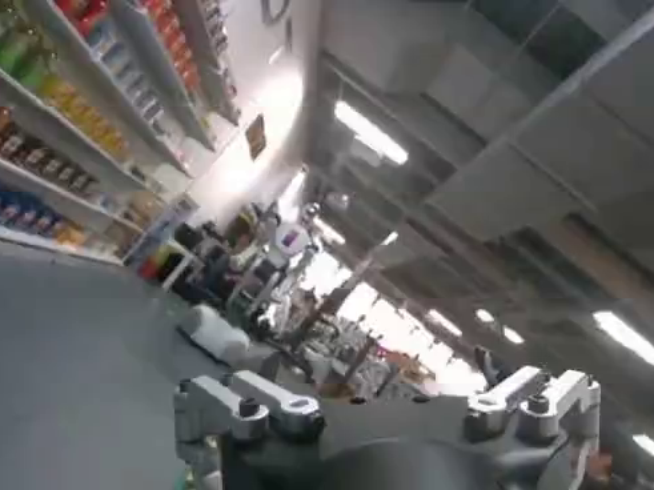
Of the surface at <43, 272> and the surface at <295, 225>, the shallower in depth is the surface at <43, 272>.
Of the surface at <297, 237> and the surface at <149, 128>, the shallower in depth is the surface at <149, 128>.
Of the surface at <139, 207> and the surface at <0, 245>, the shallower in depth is the surface at <0, 245>.
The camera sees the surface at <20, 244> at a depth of 273 centimeters.
